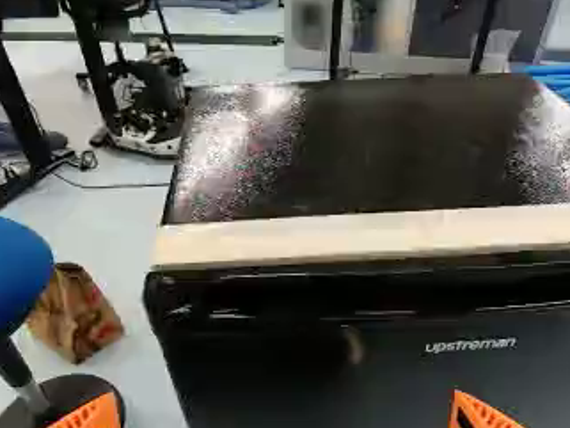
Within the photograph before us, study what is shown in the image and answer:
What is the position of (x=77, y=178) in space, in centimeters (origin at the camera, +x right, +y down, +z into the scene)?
(-98.5, -15.7, 208.4)

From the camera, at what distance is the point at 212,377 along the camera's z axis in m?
0.305

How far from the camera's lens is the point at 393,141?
1.462 feet

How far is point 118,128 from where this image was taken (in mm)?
2297

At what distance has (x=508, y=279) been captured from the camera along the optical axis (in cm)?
28.8

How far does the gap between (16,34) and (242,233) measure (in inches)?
207.84

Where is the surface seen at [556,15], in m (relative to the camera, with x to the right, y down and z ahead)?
(1.633, -1.162, 2.855)

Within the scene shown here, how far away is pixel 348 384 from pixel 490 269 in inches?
5.34

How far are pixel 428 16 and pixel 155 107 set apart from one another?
6.060ft

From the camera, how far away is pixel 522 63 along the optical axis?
3.023 m

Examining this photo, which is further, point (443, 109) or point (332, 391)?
point (443, 109)

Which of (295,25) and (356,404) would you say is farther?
(295,25)

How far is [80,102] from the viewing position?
2974mm

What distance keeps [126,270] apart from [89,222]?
0.391m

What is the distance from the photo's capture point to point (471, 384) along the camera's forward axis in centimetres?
33.3

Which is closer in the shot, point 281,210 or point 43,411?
point 281,210

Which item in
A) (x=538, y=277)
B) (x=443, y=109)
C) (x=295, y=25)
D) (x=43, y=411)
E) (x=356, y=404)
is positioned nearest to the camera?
(x=538, y=277)

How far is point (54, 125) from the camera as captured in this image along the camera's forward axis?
265.3 cm

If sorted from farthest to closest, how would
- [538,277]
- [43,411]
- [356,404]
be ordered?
[43,411] → [356,404] → [538,277]

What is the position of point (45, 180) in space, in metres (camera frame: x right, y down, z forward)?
(-1.133, -0.150, 2.072)

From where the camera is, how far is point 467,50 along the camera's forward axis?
301.8 centimetres

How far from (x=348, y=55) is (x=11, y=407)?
119.12 inches

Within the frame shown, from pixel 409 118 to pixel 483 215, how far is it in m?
0.191
